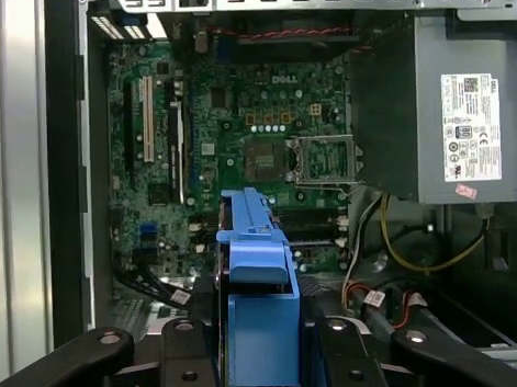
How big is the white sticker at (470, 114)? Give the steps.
Real size ≈ 7.6 cm
Endpoints: (469, 75), (473, 180)
Size in the image = √((473 − 469)² + (180 − 75)²) = 105 px
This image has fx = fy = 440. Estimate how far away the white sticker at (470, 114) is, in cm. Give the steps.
Depth = focal length × real size / size in the image = 440 × 7.6 / 105 = 31.8 cm
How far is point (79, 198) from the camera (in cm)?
29.4
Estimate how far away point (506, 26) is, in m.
0.309
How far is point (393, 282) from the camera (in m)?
0.431
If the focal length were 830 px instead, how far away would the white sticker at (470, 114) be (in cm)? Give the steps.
Depth = focal length × real size / size in the image = 830 × 7.6 / 105 = 60.1 cm
